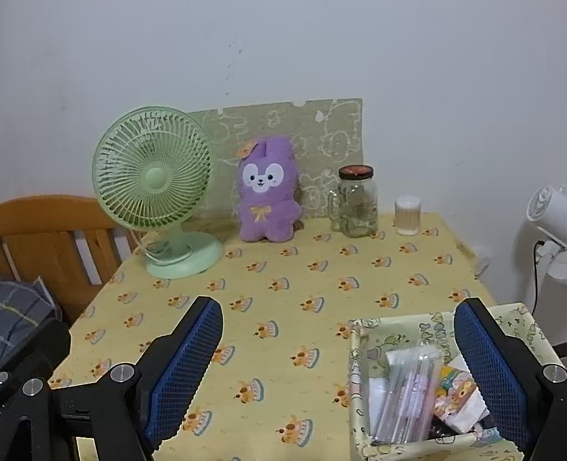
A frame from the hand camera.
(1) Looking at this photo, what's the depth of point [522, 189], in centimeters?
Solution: Approximately 73.2 centimeters.
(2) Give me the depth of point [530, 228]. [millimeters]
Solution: Approximately 774 millimeters.
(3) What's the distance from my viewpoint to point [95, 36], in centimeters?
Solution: Approximately 68.0 centimeters.
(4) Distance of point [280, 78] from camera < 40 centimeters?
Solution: Nope.
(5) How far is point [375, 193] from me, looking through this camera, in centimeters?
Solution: Approximately 68.0 centimeters.
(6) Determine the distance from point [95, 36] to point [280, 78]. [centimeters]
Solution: Approximately 50.8 centimeters.
